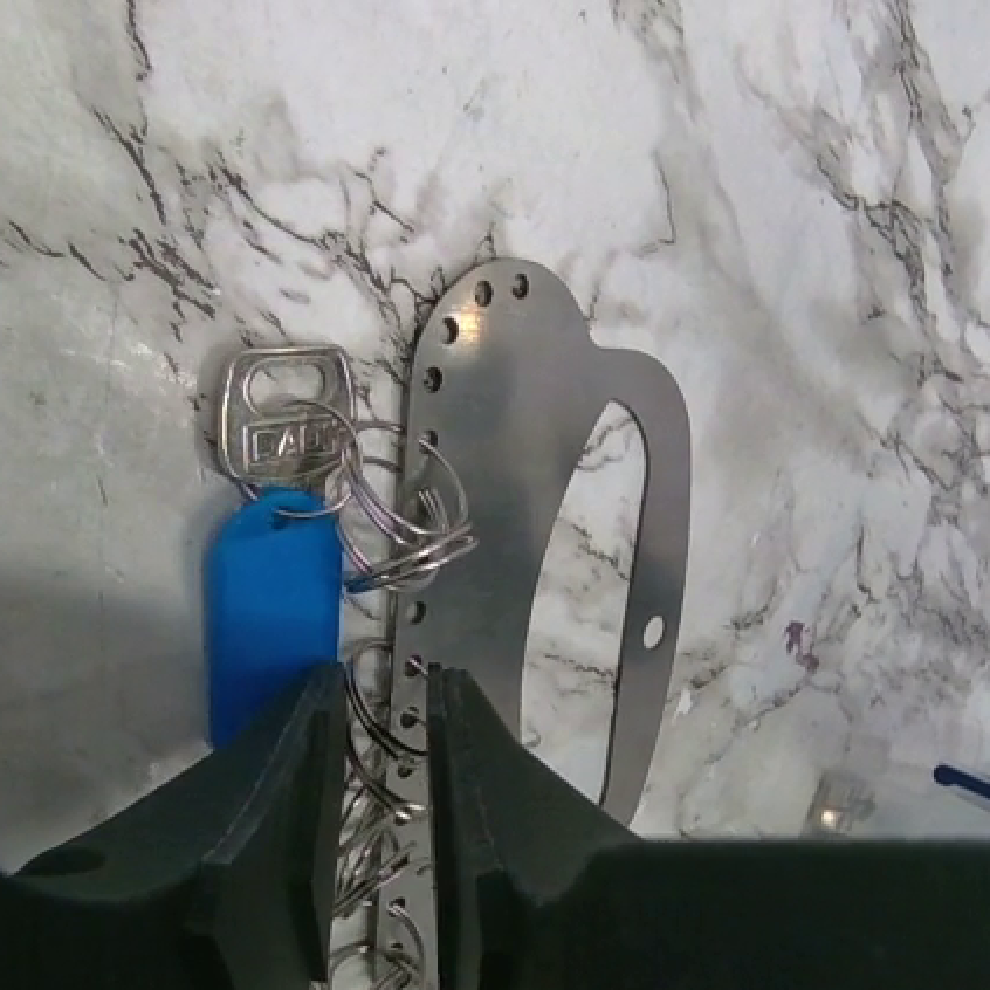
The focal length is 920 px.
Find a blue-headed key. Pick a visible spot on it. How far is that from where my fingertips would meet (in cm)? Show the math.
Where the fingertips would meet: at (385, 689), depth ≈ 14.9 cm
Blue-headed key: at (272, 619), depth ≈ 14.0 cm
Forward = object depth − fingertip depth = 14.0 − 14.9 = -0.9 cm
Right of the fingertips ≈ -1.7 cm
Down from the fingertips ≈ -1.2 cm
Straight-line distance = √(forward² + right² + down²) = √((-0.9)² + (-1.7)² + (-1.2)²) = 2.3 cm
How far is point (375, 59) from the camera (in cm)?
13.5
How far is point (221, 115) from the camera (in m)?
0.123
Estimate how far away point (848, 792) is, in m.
0.291
